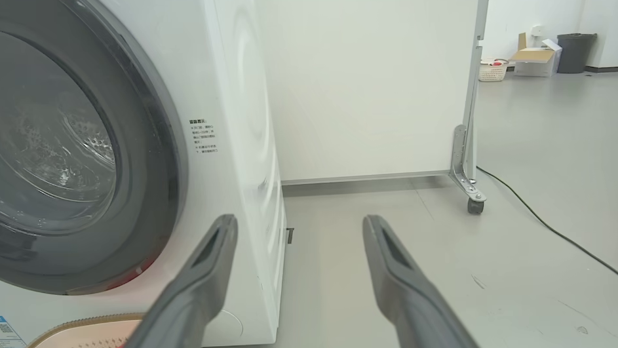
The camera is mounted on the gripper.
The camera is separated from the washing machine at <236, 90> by 44.0 cm.
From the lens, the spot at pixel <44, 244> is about 42.4 cm away.
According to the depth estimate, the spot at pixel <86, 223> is 43.5 cm from the camera.
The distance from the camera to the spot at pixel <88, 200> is 44.3 cm.
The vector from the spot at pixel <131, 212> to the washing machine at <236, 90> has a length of 21.4 cm.
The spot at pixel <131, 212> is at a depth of 40.7 cm.
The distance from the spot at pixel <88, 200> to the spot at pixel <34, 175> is 8.5 cm.
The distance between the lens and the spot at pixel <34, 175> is 43.1 cm.
